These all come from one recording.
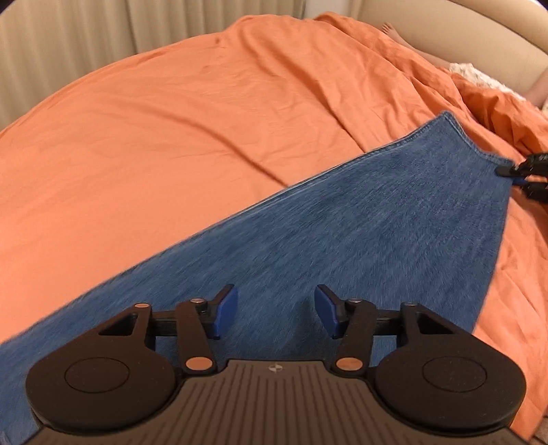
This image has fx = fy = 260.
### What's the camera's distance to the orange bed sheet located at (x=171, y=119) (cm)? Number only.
31.5

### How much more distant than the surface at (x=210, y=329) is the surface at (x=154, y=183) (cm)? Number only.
15.0

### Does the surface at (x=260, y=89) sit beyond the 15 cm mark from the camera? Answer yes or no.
Yes.

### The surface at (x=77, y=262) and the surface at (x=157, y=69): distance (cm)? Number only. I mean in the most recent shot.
47.0

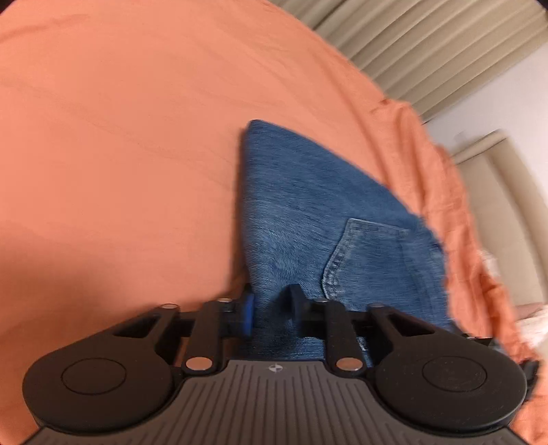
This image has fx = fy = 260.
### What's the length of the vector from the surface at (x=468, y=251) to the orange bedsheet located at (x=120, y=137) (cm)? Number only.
86.2

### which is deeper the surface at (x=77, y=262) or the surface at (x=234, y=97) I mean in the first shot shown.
surface at (x=234, y=97)

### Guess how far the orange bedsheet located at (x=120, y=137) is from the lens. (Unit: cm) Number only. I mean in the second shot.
13.1

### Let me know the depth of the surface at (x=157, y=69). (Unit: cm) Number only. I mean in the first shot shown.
44.7

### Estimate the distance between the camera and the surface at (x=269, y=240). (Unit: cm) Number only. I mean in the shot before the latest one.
18.6

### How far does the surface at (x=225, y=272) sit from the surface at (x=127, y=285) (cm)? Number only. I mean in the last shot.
5.6

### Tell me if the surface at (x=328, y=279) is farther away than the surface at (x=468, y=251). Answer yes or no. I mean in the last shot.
No.

